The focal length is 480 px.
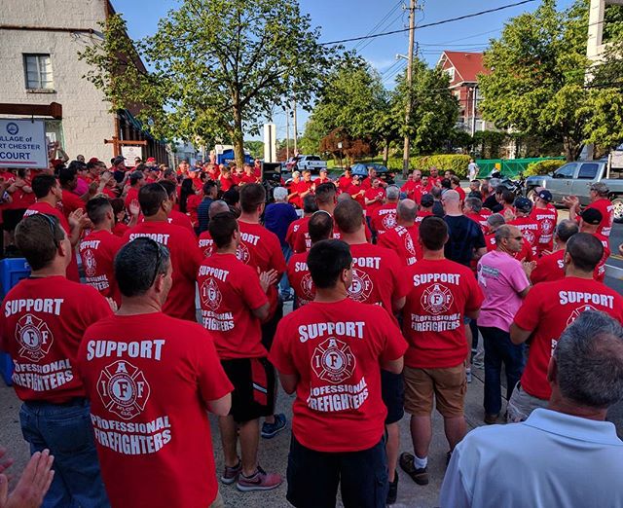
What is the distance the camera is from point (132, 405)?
2148mm

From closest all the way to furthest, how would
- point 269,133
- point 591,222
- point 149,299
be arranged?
point 149,299 < point 591,222 < point 269,133

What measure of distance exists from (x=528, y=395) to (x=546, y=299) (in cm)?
68

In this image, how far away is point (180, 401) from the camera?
217 cm

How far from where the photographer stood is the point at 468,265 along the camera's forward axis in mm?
5863

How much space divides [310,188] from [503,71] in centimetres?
2727

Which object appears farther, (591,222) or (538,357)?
(591,222)

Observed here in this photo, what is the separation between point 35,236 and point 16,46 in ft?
71.3

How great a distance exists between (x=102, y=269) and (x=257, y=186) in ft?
5.14

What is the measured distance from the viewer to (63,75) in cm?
2012

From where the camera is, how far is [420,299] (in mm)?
3559

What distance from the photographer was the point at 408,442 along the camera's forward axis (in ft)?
13.9

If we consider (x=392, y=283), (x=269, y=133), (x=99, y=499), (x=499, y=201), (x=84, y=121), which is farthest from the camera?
(x=84, y=121)

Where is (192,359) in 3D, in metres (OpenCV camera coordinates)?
(-0.53, 0.47, 2.15)

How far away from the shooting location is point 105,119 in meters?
20.6

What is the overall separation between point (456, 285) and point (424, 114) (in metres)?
37.6

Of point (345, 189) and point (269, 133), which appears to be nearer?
point (345, 189)

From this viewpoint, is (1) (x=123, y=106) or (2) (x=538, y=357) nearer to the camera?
(2) (x=538, y=357)

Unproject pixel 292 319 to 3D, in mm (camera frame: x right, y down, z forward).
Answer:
(-99, 344, 2529)

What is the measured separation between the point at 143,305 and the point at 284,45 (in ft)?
38.5

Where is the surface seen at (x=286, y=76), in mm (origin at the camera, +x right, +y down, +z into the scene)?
(-662, -4736, 12867)

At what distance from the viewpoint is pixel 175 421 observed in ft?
7.19

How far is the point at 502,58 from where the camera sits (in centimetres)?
3256
